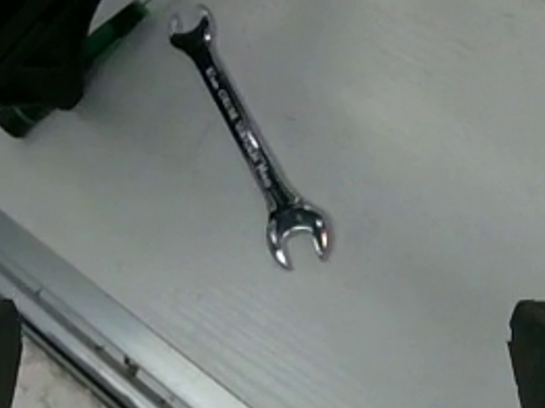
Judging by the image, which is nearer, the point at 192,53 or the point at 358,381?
the point at 358,381

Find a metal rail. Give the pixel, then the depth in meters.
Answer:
(221,406), 0.356 meters

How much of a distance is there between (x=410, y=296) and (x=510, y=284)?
0.040 meters

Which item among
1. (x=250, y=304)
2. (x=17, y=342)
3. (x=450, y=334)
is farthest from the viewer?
(x=250, y=304)

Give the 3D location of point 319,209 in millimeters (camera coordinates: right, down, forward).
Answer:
(21, 2, 359)

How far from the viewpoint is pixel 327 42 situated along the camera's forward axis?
37.7cm

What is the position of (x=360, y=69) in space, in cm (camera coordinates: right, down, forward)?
(4.0, -6.0, 36.7)

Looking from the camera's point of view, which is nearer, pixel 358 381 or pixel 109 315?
pixel 358 381

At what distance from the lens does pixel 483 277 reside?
32.6 centimetres

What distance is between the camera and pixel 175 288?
378 mm

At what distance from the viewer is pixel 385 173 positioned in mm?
351

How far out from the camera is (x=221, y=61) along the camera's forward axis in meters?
0.396

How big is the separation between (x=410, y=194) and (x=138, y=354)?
0.472 ft

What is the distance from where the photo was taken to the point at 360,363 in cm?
33.7

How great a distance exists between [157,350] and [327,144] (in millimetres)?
121

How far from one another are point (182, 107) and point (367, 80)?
0.305ft

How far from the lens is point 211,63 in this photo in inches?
15.56

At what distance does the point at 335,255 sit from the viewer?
351 mm
